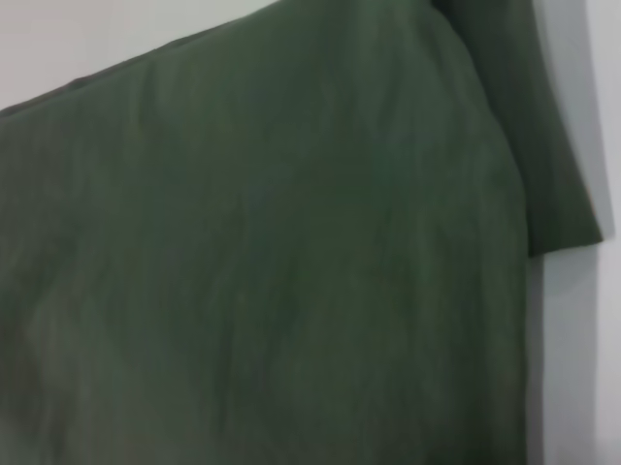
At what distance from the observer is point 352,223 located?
0.24 m

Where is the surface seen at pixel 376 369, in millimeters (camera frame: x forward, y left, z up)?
(226, -23, -52)

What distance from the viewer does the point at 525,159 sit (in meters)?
0.21

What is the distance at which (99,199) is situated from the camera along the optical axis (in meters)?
0.33

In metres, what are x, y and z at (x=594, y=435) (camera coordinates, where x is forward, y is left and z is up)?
(0.186, -0.087, -0.063)

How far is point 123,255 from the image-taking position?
1.028 ft

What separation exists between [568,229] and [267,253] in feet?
0.41

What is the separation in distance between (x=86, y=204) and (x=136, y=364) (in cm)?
10.2

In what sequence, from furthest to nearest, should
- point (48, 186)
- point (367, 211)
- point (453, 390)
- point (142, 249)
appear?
point (48, 186) → point (142, 249) → point (367, 211) → point (453, 390)

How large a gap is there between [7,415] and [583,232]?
313 millimetres

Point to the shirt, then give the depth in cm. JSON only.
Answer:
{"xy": [273, 263], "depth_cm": 26.2}

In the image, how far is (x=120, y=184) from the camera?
32.6cm

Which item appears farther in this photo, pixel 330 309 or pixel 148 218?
pixel 148 218

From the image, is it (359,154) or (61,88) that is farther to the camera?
(61,88)

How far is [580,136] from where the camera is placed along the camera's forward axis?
20.6 centimetres

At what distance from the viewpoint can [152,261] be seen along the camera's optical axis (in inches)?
11.87

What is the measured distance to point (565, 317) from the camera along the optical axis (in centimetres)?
19.7

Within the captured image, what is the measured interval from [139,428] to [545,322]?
19.3 centimetres
